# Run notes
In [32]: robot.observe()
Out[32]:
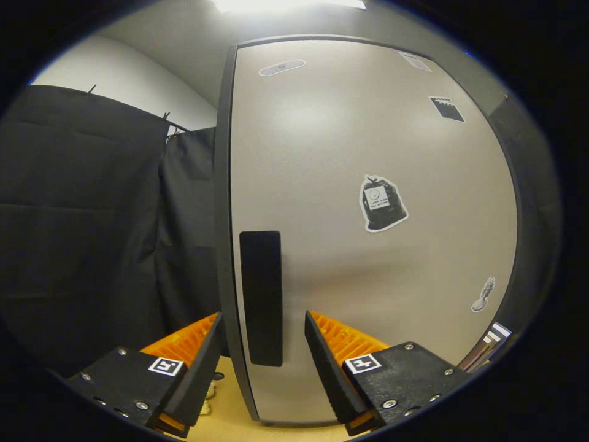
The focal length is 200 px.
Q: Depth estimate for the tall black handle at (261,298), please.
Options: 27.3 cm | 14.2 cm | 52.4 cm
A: 14.2 cm
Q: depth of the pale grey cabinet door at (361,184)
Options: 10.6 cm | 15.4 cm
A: 15.4 cm
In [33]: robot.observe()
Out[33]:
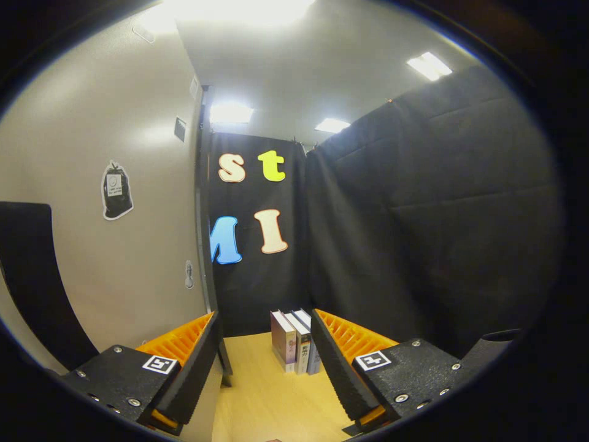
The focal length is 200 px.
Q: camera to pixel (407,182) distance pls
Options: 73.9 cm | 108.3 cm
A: 73.9 cm
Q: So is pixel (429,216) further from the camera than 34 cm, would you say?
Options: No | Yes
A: Yes
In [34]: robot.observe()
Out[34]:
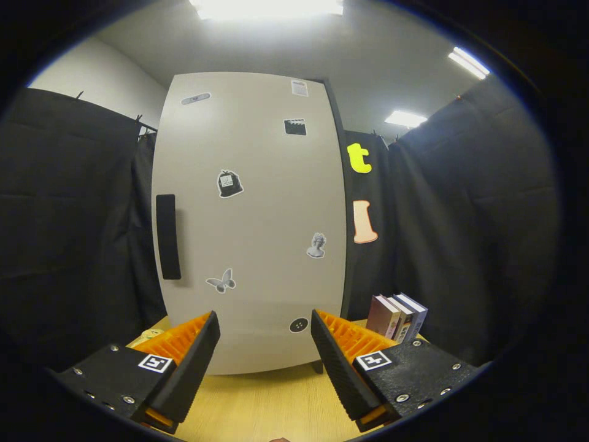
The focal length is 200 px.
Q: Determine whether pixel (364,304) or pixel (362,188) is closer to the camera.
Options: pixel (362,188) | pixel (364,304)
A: pixel (364,304)
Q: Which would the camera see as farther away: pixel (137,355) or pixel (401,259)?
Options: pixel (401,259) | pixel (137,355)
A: pixel (401,259)
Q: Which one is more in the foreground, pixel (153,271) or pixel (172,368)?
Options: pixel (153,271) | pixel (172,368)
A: pixel (172,368)
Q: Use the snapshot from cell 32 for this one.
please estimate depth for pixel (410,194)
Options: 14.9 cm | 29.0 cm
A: 14.9 cm
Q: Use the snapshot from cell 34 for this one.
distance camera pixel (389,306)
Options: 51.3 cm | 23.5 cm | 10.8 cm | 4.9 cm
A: 51.3 cm
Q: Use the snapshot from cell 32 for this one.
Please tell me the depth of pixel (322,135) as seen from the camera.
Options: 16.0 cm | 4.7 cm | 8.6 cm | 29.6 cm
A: 16.0 cm
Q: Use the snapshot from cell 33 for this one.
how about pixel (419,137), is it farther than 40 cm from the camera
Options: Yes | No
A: Yes
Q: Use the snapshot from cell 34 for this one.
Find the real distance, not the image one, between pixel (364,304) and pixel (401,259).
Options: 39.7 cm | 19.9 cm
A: 39.7 cm
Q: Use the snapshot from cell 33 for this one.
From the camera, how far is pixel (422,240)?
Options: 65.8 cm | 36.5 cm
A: 65.8 cm
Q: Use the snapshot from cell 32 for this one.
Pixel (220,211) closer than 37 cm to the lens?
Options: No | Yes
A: Yes
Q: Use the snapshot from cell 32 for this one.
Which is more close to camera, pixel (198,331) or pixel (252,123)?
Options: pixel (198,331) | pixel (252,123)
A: pixel (198,331)
